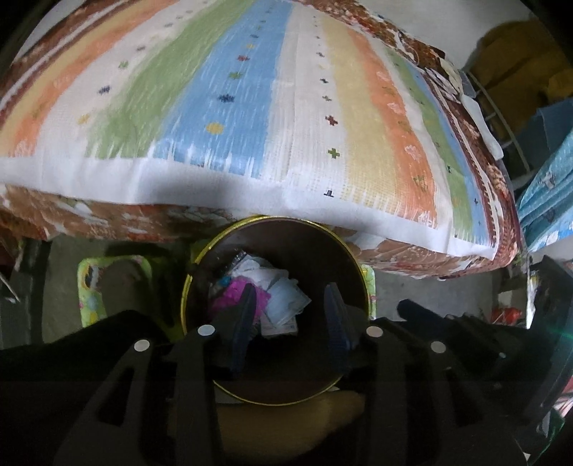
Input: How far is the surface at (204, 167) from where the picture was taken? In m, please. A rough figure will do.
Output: Approximately 0.20 m
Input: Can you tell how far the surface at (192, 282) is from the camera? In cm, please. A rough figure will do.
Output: Approximately 22 cm
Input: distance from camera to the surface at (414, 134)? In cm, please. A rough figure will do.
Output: Approximately 38 cm
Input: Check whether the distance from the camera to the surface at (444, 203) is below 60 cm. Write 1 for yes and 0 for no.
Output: 1
